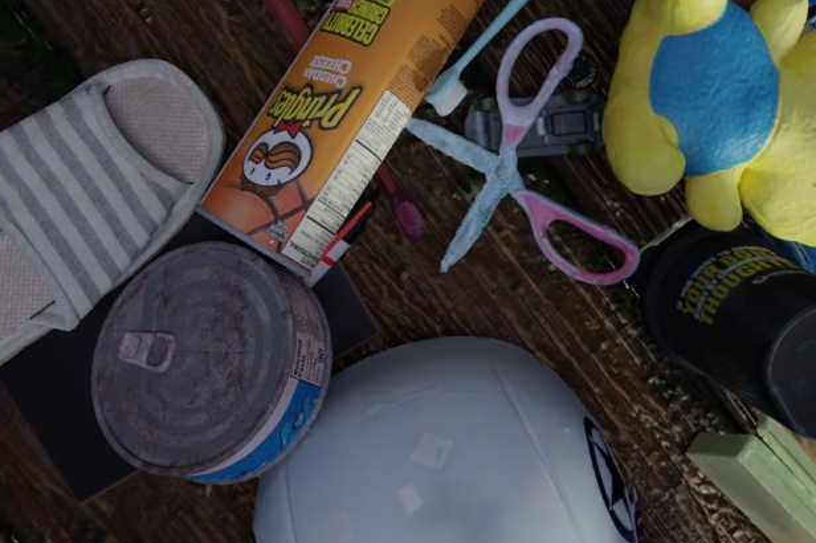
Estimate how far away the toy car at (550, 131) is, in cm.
75.0
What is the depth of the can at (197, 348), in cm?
68.4
